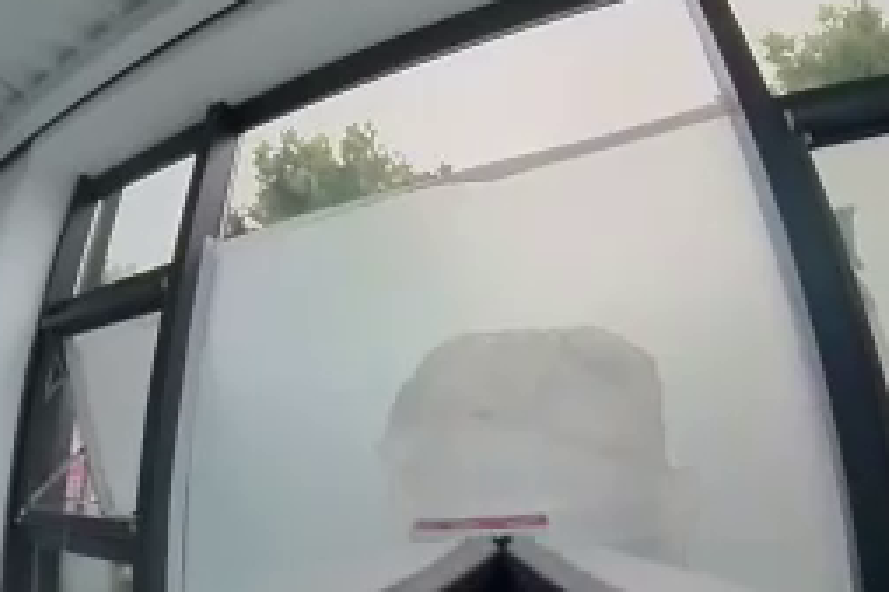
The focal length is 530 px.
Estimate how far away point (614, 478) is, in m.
0.407
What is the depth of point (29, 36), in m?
1.593
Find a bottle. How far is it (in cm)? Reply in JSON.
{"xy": [516, 429], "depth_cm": 41.1}
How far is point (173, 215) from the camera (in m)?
1.828
